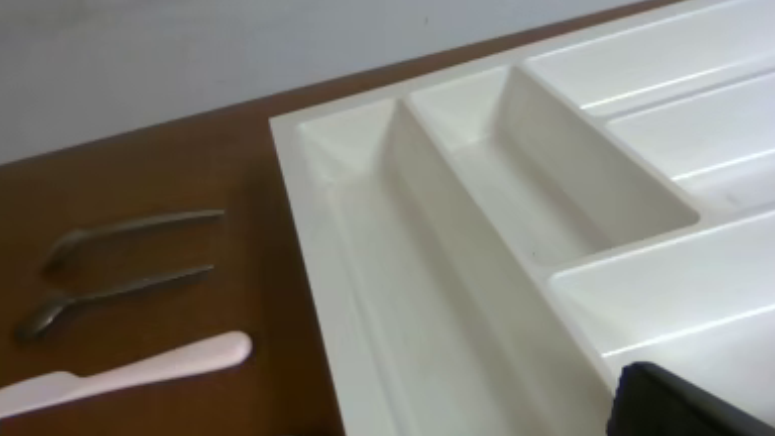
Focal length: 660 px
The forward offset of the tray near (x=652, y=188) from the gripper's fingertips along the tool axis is 20.2 centimeters.
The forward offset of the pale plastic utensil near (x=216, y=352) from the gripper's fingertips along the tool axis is 19.5 centimeters.
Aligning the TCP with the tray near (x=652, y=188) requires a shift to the right.
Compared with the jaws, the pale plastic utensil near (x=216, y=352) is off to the left.
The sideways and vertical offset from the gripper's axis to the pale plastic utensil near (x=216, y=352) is 4.7 centimeters to the left and 16.5 centimeters down.
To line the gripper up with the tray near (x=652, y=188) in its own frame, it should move 16.3 centimeters to the right and 7.2 centimeters down.
